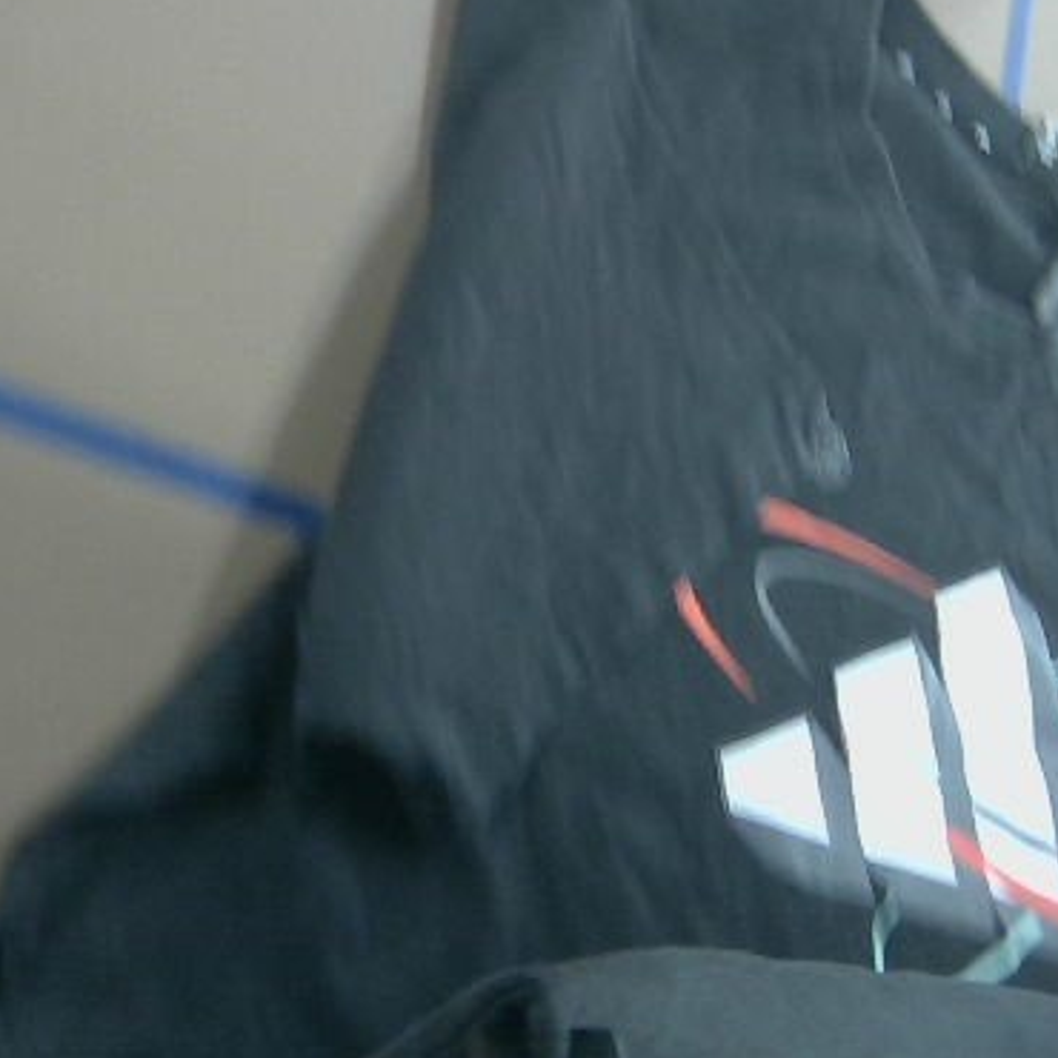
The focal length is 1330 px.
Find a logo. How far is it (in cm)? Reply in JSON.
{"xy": [927, 810], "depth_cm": 42.3}
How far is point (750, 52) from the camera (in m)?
0.45
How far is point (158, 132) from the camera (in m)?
0.35
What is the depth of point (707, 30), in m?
0.44
